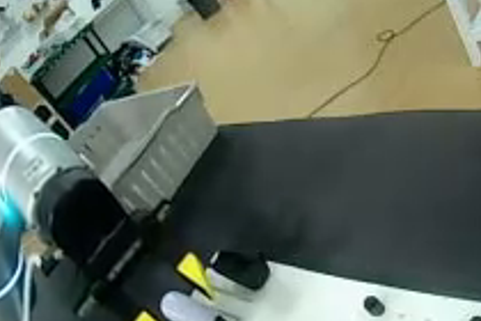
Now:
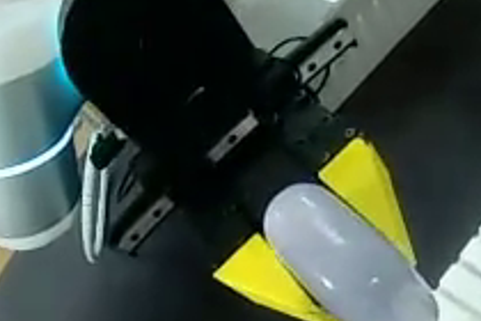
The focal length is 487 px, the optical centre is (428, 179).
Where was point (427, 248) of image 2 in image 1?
hidden
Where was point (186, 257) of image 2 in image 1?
out of view
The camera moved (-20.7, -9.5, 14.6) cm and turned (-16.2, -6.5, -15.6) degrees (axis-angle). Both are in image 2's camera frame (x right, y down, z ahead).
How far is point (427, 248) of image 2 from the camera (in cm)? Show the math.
In image 1: hidden, so can't triangulate
Depth by eye ≈ 29.9 cm
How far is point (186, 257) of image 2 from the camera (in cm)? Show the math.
In image 1: out of view, so can't triangulate
Depth by eye ≈ 35.1 cm
